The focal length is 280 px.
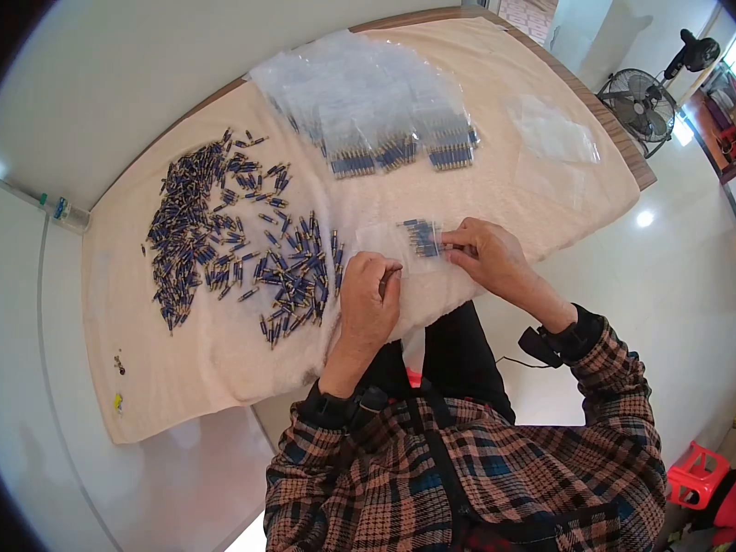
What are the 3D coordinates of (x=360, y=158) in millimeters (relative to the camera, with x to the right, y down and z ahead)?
(-12, -174, 396)

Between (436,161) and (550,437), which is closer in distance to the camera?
(550,437)

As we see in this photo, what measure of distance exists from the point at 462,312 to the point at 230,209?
20.59 inches

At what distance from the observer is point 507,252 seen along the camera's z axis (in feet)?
0.935

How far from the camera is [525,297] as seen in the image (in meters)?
0.275

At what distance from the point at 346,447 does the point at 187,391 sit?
290 mm

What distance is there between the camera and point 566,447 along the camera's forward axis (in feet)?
0.719

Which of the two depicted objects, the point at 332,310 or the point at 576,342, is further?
the point at 332,310

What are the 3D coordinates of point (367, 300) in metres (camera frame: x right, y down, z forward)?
(-0.001, 0.026, 0.305)

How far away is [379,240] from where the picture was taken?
376 mm

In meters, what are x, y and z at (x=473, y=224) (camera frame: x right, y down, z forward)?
(0.130, -0.065, 0.332)

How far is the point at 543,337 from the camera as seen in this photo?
0.301m

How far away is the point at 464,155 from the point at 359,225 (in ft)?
0.632

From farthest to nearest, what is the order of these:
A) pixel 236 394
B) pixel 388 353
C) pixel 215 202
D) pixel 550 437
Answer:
pixel 388 353 > pixel 215 202 > pixel 236 394 > pixel 550 437

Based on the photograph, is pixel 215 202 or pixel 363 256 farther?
pixel 215 202

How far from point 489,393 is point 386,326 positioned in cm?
39.9

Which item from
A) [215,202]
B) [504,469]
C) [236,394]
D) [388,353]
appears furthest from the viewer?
[388,353]

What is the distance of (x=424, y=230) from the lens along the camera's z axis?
1.201 feet

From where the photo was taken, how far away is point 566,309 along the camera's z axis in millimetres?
265

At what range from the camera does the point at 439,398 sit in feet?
1.343

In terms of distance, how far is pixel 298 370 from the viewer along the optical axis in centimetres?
36.0

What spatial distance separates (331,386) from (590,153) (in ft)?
1.842

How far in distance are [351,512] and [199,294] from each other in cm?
38.2
